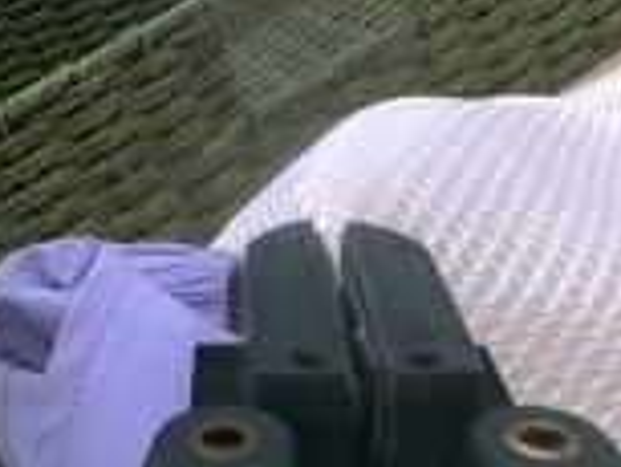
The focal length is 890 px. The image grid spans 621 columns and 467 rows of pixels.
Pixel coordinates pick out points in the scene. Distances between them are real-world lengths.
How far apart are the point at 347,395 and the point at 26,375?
0.089m

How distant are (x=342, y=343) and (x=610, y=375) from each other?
112 mm

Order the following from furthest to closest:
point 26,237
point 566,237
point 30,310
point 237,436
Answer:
point 26,237 → point 566,237 → point 30,310 → point 237,436

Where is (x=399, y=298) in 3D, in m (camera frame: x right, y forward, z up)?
(0.009, 0.093, -0.007)

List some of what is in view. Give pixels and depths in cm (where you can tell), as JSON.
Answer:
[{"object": "white mesh laundry bag", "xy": [525, 245]}, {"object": "lavender garment", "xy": [83, 355], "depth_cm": 14.2}]

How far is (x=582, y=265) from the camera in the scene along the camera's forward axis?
19.1cm

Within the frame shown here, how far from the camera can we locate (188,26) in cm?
30.2

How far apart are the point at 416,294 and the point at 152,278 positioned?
0.223ft

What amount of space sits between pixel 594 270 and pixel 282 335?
0.122 meters

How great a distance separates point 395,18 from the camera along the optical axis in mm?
350

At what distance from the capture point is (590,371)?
0.180 meters

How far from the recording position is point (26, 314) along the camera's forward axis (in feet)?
0.503

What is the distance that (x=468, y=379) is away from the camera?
80 mm

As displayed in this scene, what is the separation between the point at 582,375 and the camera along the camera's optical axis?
7.02 inches

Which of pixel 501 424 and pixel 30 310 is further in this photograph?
pixel 30 310

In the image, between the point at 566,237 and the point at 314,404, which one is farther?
the point at 566,237

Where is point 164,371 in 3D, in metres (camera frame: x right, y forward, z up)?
(-0.022, 0.130, -0.020)

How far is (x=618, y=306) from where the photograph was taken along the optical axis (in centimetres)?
18.8
